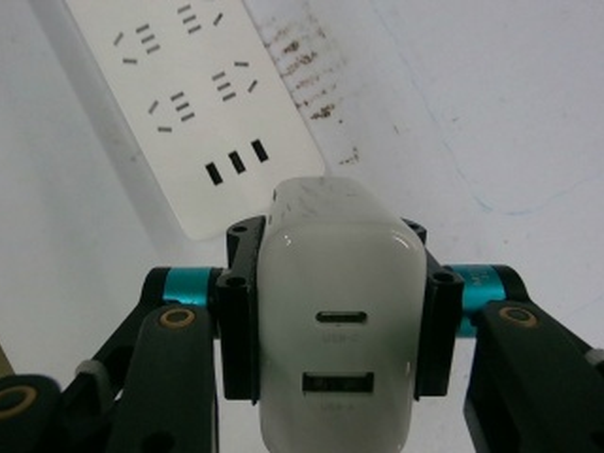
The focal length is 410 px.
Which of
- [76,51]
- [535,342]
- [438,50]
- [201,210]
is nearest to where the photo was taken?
[535,342]

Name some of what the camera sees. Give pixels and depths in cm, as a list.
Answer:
- white rectangular power strip (191, 104): 21.9 cm

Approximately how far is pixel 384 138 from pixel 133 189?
0.158 m

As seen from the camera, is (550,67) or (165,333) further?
(550,67)

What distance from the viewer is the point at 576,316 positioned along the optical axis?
10.70 inches

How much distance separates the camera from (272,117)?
0.735 feet

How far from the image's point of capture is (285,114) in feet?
0.738

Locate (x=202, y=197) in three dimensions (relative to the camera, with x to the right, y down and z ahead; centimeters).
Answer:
(-5.4, -1.6, 21.9)

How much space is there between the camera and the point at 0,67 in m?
0.235

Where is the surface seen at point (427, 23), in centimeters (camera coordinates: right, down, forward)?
(8.0, -13.0, 26.6)

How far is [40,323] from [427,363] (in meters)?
0.238

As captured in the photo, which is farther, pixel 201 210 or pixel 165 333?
pixel 201 210

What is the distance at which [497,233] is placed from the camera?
267 mm

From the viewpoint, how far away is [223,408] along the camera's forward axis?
0.796 feet

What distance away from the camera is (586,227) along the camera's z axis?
0.900 feet

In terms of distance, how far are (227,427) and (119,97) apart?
0.657 ft

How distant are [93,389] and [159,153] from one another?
0.173 meters

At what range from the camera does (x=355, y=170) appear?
0.845 ft
